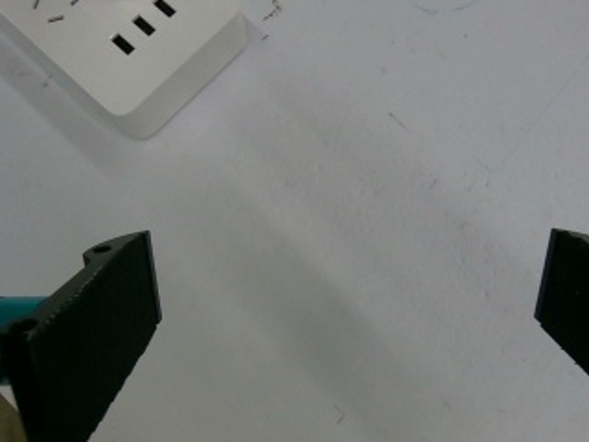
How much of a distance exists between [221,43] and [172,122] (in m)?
0.049

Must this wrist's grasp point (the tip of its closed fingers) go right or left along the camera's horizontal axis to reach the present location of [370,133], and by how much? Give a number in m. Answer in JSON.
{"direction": "right", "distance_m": 0.031}

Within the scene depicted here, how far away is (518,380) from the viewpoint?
195 mm

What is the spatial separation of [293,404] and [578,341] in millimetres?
140

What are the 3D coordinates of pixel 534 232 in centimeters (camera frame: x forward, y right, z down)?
(21.0, 12.8, 0.6)

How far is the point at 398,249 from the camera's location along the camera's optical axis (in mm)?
207

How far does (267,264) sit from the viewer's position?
20.5cm

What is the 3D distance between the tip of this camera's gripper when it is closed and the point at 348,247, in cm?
9.6

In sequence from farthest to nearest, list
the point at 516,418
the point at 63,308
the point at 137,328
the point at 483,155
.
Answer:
the point at 483,155 → the point at 516,418 → the point at 137,328 → the point at 63,308

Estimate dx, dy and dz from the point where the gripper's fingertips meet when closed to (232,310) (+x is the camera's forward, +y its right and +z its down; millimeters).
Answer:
(88, -42, 38)

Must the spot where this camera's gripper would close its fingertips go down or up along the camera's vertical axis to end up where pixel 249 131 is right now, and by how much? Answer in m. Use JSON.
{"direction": "up", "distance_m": 0.055}

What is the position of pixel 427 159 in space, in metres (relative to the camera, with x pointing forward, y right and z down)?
(0.217, 0.073, -0.034)

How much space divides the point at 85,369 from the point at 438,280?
0.174m

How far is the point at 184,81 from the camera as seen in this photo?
0.204 m

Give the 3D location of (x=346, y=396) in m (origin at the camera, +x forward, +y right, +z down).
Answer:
(0.193, 0.026, 0.085)

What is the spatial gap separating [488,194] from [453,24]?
0.342 ft

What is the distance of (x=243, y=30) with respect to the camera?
213 mm

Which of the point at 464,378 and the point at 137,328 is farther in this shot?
the point at 464,378

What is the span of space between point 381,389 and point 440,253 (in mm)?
75

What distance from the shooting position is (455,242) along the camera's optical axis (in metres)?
0.208

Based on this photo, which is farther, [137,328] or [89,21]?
[89,21]

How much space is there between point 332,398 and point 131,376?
0.097 m

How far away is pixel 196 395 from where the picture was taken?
19.3 cm

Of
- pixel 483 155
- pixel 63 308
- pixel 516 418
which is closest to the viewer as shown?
pixel 63 308

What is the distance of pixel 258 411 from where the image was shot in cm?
19.1

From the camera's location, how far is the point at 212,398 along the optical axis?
0.631 feet

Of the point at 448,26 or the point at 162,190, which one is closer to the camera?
the point at 162,190
